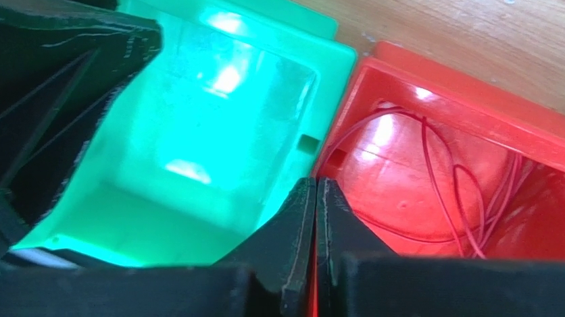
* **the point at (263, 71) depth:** 220 millimeters
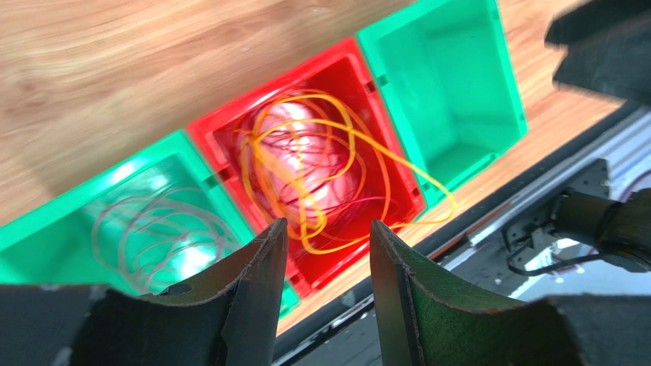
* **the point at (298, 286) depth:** 234 millimeters
